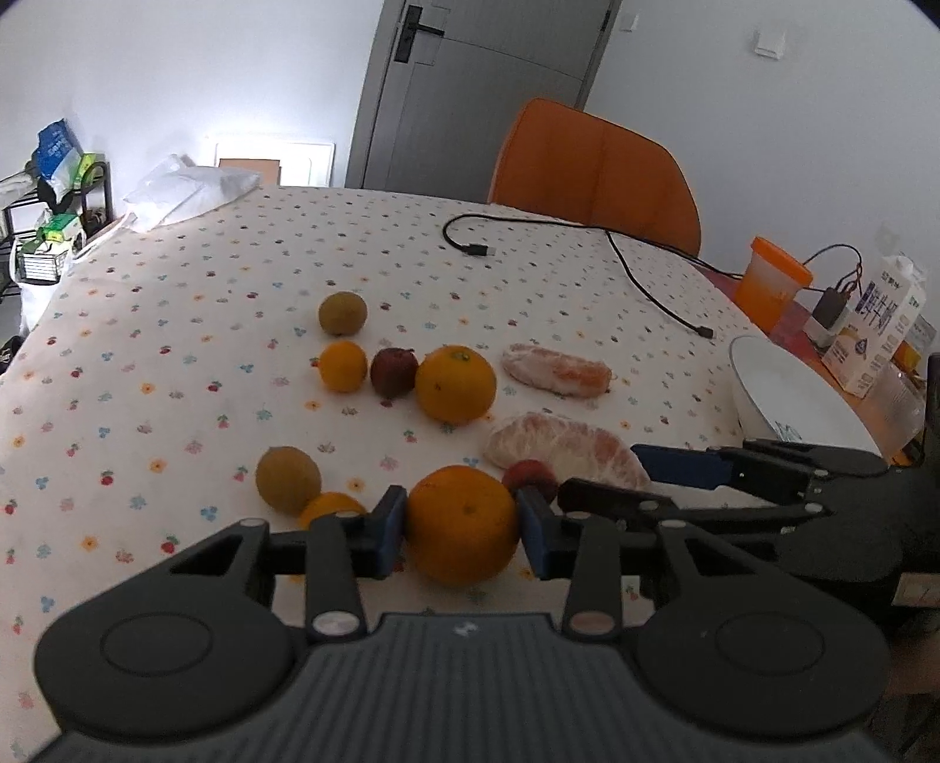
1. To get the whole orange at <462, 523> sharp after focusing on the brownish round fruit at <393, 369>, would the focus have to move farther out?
no
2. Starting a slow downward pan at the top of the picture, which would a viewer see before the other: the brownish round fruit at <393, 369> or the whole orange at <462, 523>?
the brownish round fruit
